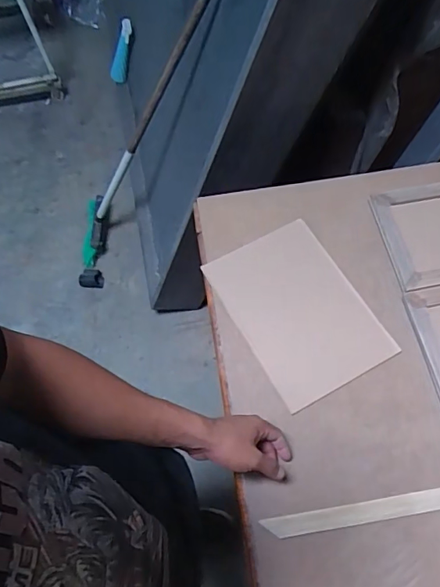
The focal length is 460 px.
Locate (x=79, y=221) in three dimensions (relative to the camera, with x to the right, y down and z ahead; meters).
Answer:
(-0.521, -0.265, 1.773)

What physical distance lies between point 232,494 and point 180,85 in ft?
3.75

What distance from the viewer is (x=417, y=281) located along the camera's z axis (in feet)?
2.49

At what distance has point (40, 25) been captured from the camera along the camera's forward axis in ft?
7.05

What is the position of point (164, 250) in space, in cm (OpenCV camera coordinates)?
(-18.5, -14.1, 157.3)

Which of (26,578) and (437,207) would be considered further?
(437,207)

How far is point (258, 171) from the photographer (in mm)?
1153

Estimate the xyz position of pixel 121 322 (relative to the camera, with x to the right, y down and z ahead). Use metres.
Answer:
(-0.341, 0.104, 1.627)

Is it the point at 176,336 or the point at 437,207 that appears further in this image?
the point at 176,336

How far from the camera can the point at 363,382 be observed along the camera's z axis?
2.297 feet

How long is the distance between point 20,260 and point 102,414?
57.90 inches

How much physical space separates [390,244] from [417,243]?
48 millimetres

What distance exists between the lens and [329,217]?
82.0 cm

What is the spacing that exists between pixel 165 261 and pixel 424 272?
961 millimetres

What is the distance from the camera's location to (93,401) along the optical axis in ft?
1.58

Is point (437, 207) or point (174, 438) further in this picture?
point (437, 207)

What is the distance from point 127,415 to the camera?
0.50m

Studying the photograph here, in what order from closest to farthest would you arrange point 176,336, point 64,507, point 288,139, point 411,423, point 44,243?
point 64,507
point 411,423
point 288,139
point 176,336
point 44,243

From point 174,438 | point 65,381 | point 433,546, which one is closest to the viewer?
point 65,381

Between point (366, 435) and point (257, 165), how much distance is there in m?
0.71

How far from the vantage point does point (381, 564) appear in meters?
0.59

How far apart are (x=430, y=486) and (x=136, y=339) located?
113.8cm

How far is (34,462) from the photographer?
0.30m
